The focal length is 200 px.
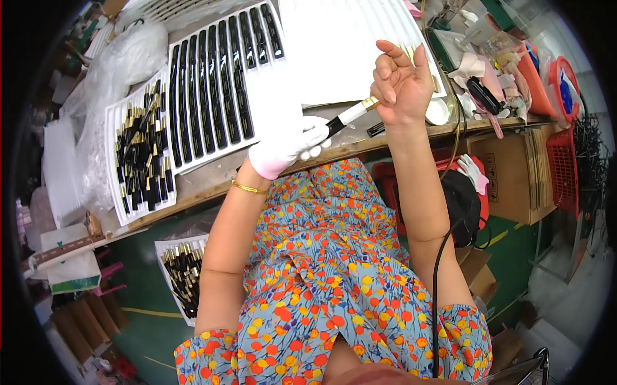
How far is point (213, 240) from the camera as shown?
0.937ft

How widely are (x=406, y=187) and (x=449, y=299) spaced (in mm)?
178

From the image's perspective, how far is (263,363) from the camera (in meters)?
0.147

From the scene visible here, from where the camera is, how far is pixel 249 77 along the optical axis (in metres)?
0.339

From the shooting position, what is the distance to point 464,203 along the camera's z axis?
51.2cm

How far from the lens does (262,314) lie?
192mm

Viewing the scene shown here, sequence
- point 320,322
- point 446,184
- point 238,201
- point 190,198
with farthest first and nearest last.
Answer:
1. point 446,184
2. point 190,198
3. point 238,201
4. point 320,322

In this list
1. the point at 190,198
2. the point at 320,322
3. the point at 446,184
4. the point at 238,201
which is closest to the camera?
the point at 320,322

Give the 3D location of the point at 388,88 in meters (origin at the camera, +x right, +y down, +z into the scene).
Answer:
(0.084, -0.135, 0.198)

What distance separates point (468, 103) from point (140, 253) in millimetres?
2407

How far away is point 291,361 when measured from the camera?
156 millimetres

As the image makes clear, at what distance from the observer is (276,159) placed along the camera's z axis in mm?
256

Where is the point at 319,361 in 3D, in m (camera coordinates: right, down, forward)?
(0.002, 0.154, 0.145)

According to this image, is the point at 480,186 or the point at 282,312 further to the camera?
the point at 480,186

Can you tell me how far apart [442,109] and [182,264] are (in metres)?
0.913

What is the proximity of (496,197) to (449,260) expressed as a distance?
0.597 metres

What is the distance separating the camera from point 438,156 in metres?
0.786

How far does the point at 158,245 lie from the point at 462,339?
0.944 m

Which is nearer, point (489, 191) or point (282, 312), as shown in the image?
point (282, 312)

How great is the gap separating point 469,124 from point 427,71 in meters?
0.278

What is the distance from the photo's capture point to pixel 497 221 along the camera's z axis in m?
0.970

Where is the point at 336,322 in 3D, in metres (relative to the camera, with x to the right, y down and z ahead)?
(0.020, 0.128, 0.182)

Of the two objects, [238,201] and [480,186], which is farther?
[480,186]
